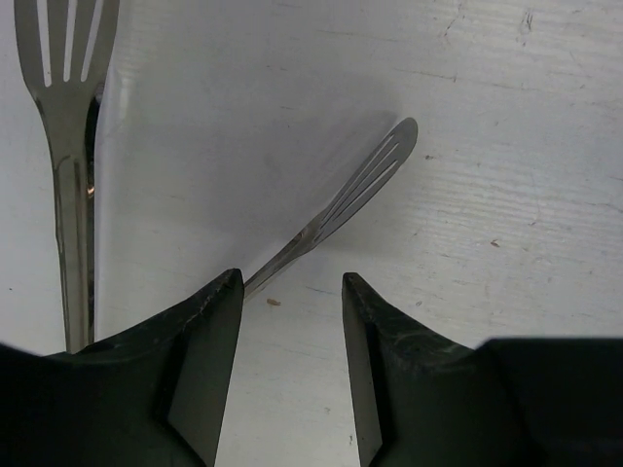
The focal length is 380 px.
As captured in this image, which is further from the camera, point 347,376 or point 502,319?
point 347,376

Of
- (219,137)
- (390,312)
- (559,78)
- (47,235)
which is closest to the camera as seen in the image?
(390,312)

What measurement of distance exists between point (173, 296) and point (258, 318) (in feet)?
0.16

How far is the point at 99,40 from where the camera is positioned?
0.15m

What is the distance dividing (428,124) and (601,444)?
5.14 inches

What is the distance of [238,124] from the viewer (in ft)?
0.51

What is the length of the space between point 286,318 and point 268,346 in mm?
24

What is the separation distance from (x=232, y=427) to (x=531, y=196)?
0.22 metres

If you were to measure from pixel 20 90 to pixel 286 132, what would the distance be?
12.1 cm

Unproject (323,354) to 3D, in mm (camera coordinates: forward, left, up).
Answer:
(206, -11, -63)

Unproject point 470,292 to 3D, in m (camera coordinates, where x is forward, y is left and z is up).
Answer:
(0.172, -0.075, -0.025)

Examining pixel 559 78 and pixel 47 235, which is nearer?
pixel 559 78

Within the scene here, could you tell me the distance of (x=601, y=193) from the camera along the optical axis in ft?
0.47

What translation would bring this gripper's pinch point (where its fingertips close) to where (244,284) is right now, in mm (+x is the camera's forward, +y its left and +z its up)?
(44, 25, -7)

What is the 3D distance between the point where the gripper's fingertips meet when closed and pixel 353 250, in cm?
3.8

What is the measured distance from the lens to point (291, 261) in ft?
0.60

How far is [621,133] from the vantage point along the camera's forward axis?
0.433 ft

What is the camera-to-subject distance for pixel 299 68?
142 millimetres

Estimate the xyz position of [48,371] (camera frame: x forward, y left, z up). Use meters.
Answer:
(0.043, 0.029, -0.015)

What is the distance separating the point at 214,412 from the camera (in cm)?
11.0

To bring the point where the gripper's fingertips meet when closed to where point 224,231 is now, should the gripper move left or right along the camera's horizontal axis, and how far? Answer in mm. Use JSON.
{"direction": "left", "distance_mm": 32}

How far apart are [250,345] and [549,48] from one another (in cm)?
18.7

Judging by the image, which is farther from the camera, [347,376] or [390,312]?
[347,376]

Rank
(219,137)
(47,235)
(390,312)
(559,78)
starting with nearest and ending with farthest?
(390,312), (559,78), (219,137), (47,235)

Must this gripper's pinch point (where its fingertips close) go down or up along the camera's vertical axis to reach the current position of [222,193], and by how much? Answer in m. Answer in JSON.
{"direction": "up", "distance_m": 0.037}

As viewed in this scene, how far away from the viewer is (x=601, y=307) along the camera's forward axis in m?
0.16

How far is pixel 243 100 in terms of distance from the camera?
0.497 ft
